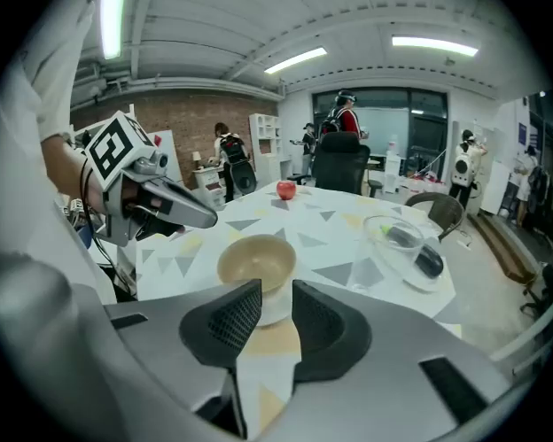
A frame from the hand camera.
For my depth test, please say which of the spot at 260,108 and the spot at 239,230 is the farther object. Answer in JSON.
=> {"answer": "spot at 260,108"}
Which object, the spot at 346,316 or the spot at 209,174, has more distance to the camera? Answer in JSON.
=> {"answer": "spot at 209,174"}
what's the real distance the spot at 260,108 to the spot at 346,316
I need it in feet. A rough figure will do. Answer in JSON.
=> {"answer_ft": 15}
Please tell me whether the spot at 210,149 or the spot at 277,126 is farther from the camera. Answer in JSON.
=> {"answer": "spot at 277,126"}
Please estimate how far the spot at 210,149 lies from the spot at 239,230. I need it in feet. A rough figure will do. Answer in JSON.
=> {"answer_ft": 10}
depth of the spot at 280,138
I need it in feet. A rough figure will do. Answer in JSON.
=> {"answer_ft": 12}
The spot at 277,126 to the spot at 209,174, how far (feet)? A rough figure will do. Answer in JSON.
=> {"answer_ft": 9}
